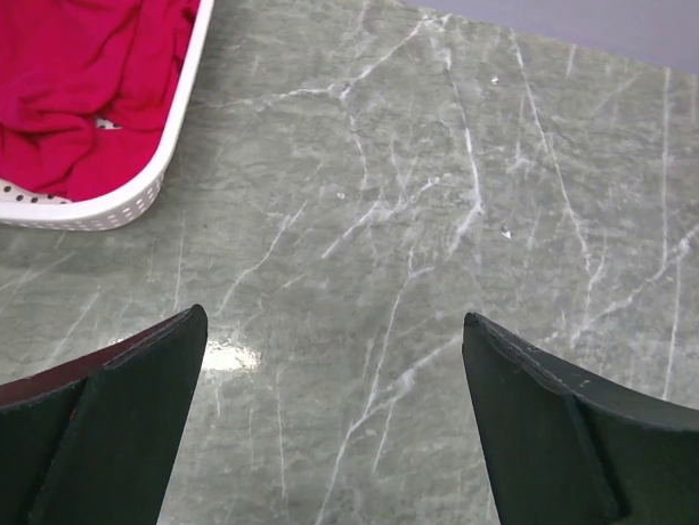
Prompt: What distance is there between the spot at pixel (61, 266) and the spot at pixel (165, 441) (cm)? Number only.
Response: 29.9

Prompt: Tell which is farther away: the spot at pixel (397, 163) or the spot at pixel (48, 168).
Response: spot at pixel (397, 163)

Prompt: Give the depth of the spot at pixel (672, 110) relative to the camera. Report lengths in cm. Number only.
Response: 58.5

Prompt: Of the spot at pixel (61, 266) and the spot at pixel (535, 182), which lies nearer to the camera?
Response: spot at pixel (61, 266)

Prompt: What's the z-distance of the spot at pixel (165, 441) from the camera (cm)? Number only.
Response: 11.8

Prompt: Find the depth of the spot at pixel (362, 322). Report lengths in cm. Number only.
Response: 39.4

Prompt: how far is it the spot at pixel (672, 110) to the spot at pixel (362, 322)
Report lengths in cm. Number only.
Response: 52.4

